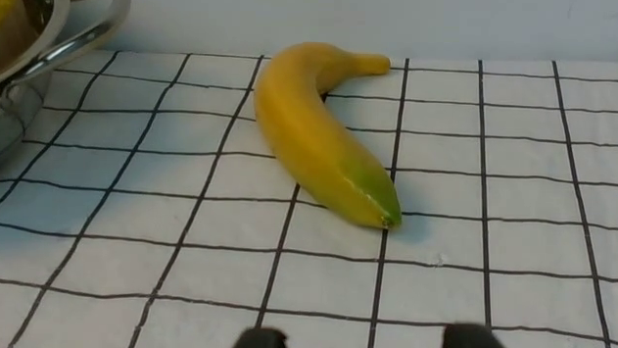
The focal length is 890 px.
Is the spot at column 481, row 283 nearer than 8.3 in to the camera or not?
No.
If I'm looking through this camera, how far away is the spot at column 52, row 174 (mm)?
484 mm.
